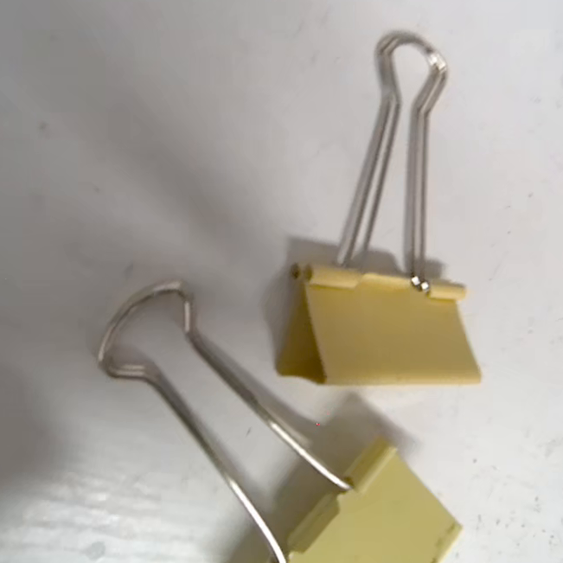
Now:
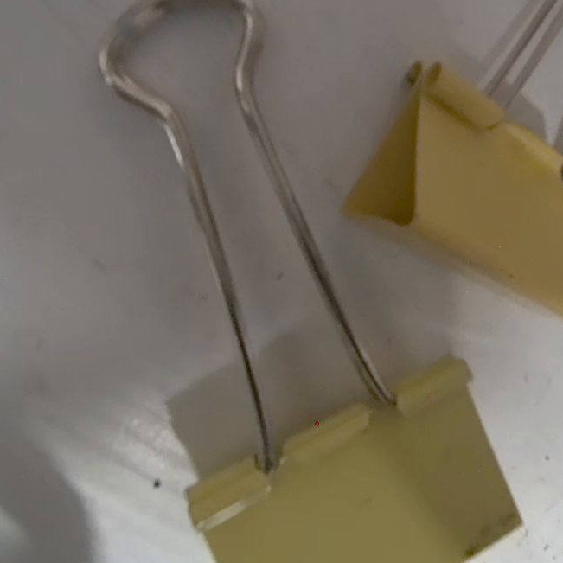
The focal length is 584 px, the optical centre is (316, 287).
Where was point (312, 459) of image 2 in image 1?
[310, 546]
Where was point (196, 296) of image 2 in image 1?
[198, 470]
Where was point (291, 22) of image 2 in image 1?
[208, 278]
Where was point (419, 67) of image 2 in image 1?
[297, 267]
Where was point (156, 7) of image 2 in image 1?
[125, 315]
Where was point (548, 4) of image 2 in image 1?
[367, 187]
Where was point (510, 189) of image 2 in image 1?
[381, 318]
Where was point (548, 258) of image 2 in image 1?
[419, 352]
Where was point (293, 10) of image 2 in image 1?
[207, 271]
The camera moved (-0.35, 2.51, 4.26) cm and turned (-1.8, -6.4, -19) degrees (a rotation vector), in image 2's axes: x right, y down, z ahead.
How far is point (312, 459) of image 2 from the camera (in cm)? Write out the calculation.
Match in image 1: (310, 546)
Lens distortion: small, but non-square pixels can throw off triangulation
Depth by eye ≈ 9.5 cm
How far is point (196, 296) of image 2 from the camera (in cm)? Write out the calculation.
Match in image 1: (198, 470)
Lens distortion: small, but non-square pixels can throw off triangulation
Depth by eye ≈ 9.3 cm
